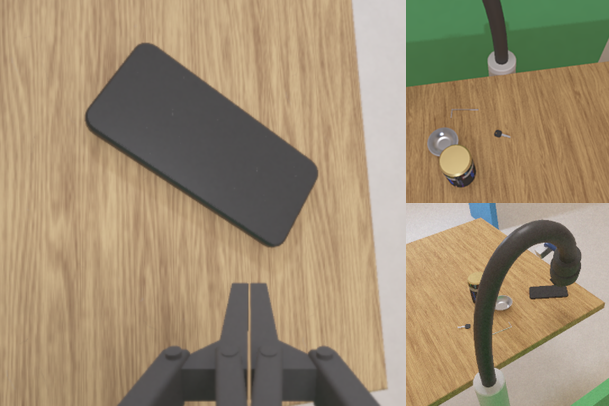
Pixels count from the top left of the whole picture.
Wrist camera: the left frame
Question: Relative to the gripper's current aim, how far over and up or down is the phone? Give it in cm.
Answer: Left 2.9 cm, up 4.4 cm.

Question: Estimate how far from the lens the phone is. Give it in cm.
Answer: Approx. 26.2 cm.

